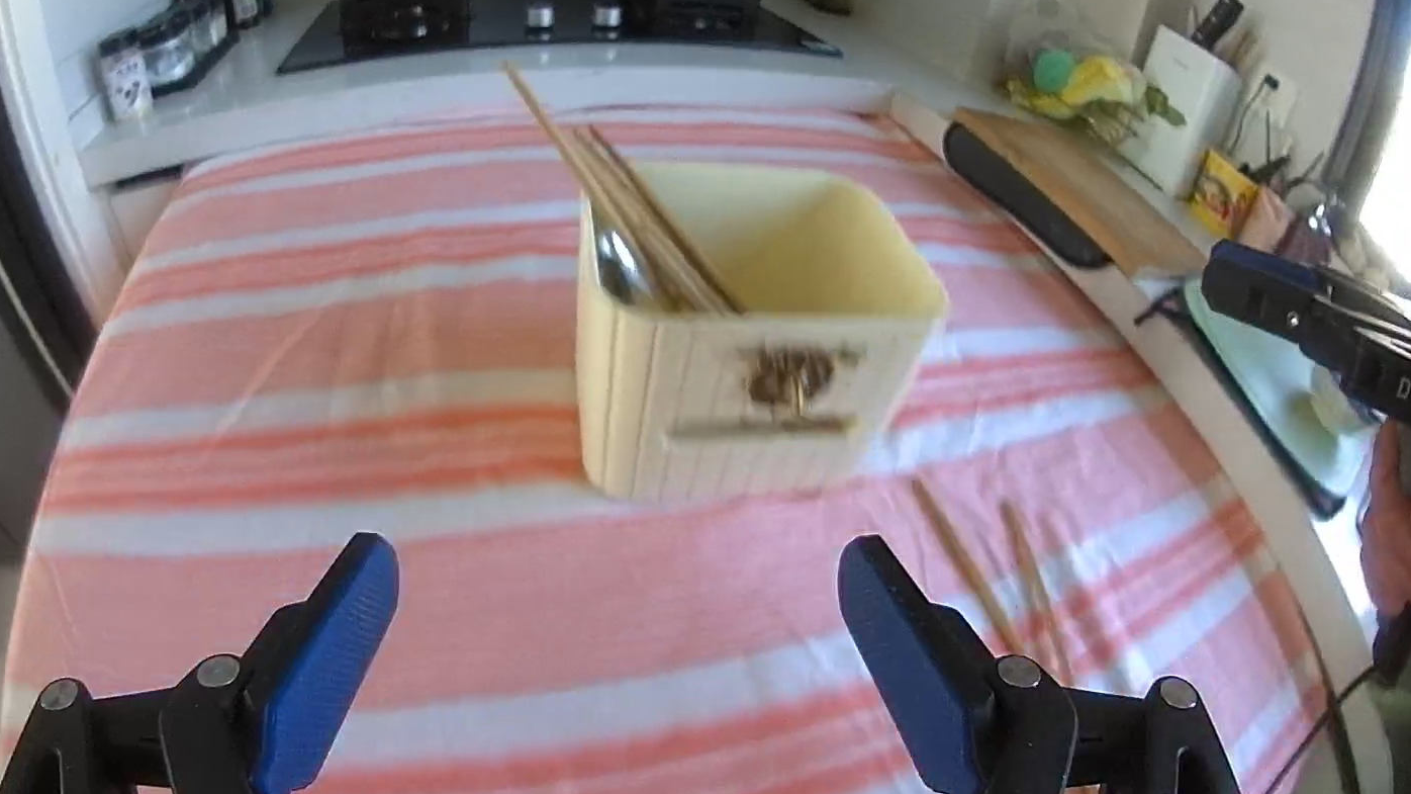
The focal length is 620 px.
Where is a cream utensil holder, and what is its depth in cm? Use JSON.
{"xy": [773, 400], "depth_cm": 25.9}
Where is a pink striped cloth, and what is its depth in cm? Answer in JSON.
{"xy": [617, 774], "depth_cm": 21.7}
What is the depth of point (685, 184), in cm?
31.8
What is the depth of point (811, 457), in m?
0.298
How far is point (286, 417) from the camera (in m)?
0.328
